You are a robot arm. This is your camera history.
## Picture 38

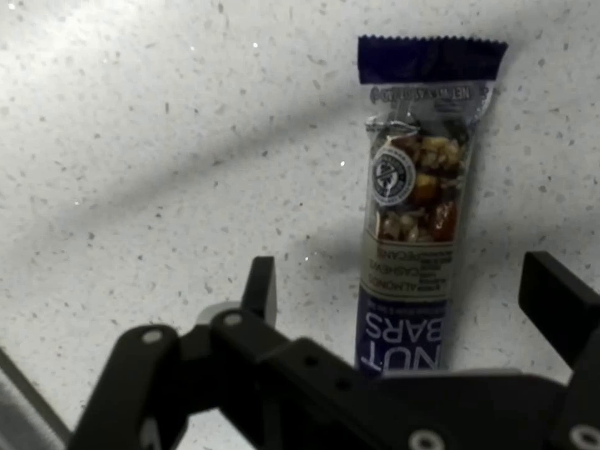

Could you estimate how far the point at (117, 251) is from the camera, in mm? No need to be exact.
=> 193 millimetres.
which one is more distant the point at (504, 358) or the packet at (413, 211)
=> The point at (504, 358).
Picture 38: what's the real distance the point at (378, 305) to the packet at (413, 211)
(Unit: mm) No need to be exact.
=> 38 millimetres.
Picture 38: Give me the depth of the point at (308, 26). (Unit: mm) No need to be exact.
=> 154 millimetres.
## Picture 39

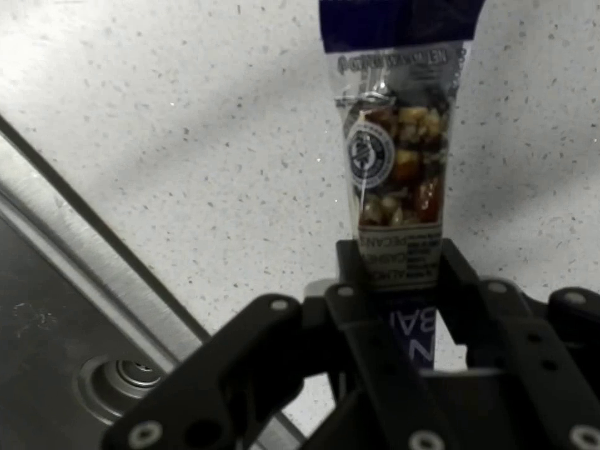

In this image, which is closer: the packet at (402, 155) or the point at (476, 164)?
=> The packet at (402, 155).
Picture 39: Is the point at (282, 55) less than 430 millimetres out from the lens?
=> Yes.
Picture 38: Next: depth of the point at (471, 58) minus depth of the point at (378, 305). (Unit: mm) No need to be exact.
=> -28 millimetres.
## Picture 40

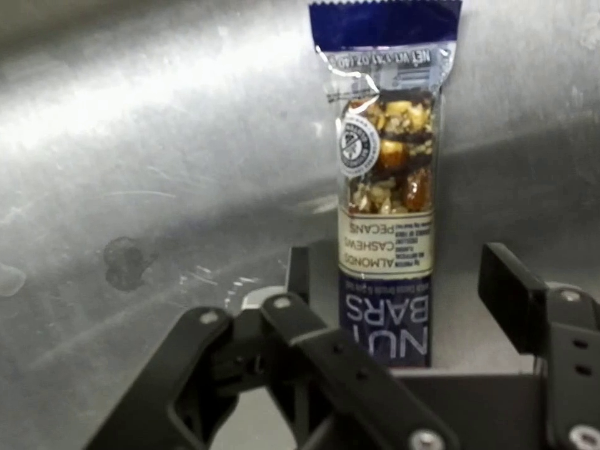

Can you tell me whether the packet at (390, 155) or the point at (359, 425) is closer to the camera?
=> The point at (359, 425).
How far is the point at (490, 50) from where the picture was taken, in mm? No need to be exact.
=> 152 millimetres.
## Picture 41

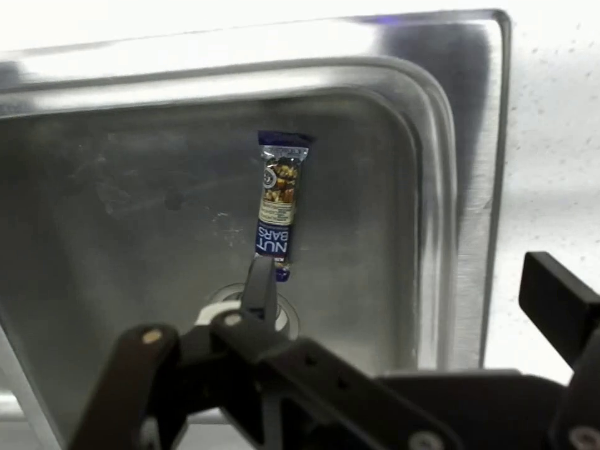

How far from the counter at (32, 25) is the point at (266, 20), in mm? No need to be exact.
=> 145 millimetres.
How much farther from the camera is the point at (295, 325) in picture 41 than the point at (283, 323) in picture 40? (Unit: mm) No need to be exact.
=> 420 millimetres.
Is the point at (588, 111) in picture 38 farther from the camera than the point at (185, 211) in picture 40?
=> No.
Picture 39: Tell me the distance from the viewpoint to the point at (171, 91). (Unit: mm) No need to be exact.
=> 225 millimetres.
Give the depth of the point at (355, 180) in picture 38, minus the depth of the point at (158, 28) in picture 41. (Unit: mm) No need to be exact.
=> -102 millimetres.
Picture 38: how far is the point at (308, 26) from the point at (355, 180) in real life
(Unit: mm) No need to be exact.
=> 57 millimetres.
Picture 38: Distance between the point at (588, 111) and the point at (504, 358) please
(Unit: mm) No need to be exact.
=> 106 millimetres.
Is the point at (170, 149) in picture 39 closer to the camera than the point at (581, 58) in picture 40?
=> No.
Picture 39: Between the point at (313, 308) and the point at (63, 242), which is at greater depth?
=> The point at (63, 242).
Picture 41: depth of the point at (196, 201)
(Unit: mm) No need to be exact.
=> 470 millimetres.
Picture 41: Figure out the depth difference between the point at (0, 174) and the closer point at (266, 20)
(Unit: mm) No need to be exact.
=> 137 millimetres.
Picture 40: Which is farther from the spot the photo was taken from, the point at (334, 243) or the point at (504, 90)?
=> The point at (334, 243).
